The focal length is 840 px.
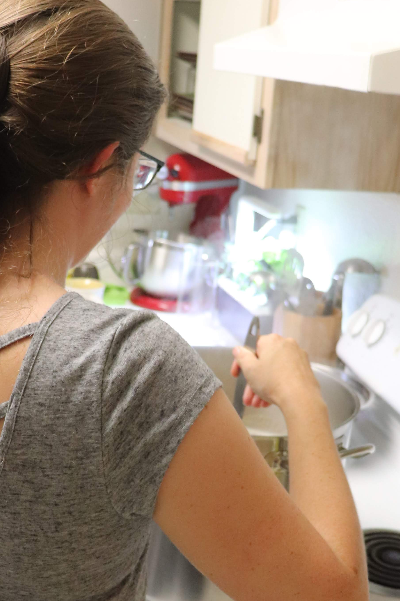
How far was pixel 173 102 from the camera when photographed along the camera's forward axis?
2331mm

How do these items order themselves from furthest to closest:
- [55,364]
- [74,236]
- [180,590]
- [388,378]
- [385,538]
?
1. [388,378]
2. [385,538]
3. [180,590]
4. [74,236]
5. [55,364]

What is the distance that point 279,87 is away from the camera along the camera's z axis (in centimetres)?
158

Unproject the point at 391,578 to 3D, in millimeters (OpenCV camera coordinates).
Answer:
(256, 371, 1099)

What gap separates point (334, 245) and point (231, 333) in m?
0.39

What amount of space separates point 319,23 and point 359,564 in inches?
36.2

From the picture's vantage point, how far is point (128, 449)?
0.59 metres

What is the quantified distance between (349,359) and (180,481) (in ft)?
3.54

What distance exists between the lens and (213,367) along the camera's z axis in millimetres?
1382

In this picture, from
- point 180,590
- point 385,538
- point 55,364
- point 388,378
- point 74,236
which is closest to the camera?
point 55,364

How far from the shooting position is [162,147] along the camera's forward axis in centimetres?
254

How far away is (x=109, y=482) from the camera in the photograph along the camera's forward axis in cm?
59

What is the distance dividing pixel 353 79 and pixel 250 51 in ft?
1.14

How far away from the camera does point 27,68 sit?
64 centimetres

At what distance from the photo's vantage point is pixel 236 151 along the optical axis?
174 centimetres

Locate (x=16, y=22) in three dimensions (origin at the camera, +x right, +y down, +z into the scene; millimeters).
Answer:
(-141, -212, 663)

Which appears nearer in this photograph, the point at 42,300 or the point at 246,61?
the point at 42,300

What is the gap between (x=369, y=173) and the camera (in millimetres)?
1642

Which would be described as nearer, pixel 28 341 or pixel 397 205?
pixel 28 341

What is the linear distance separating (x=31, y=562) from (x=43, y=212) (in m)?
0.28

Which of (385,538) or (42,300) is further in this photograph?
(385,538)

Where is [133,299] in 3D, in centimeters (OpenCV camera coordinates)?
(-19, 0, 241)

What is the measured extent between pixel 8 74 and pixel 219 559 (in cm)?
40
